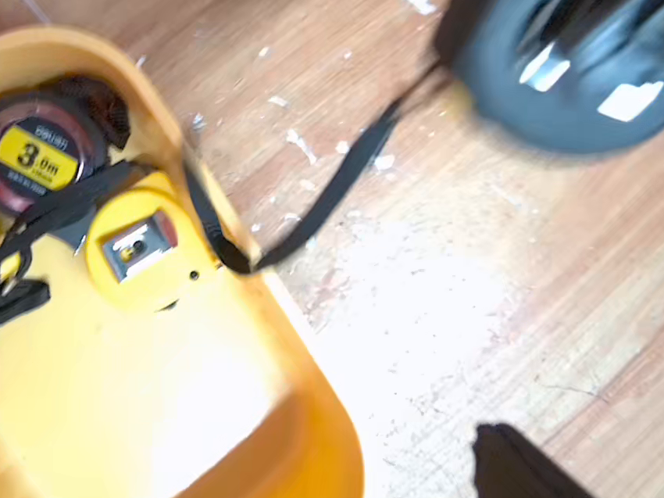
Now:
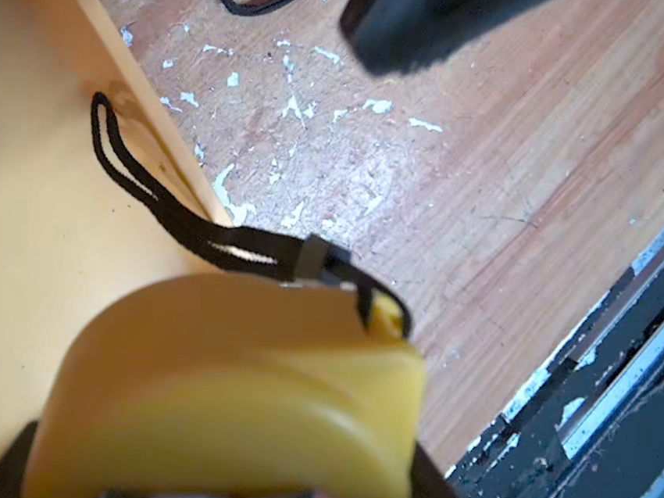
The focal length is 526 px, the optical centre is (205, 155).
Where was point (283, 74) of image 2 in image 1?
[352, 241]
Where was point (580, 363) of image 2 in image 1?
out of view
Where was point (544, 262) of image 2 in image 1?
[618, 438]
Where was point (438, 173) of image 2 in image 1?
[500, 338]
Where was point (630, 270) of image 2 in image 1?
out of view
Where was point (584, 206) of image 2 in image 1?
[660, 385]
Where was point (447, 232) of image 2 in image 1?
[510, 396]
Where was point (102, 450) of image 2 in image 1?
moved
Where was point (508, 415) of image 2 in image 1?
out of view
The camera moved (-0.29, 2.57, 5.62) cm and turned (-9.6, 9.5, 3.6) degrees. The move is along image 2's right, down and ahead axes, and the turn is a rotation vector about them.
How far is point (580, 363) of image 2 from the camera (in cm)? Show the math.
In image 1: out of view, so can't triangulate
Depth ~ 30.4 cm
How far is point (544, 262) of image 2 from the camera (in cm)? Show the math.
In image 1: (618, 438)
Lens distortion: small, but non-square pixels can throw off triangulation
Depth ~ 29.0 cm
